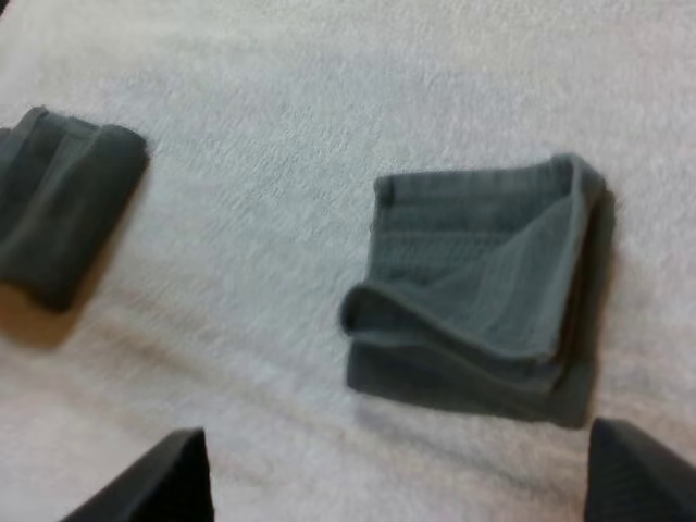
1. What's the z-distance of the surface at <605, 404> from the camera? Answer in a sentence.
The camera sees the surface at <605, 404> at a depth of 36.3 centimetres.
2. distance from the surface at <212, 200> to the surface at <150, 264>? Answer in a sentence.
The actual distance between the surface at <212, 200> and the surface at <150, 264> is close to 6.8 centimetres.
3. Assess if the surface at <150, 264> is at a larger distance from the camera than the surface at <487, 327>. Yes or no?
Yes.
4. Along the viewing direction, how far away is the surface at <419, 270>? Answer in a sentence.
The surface at <419, 270> is at a depth of 42.0 centimetres.
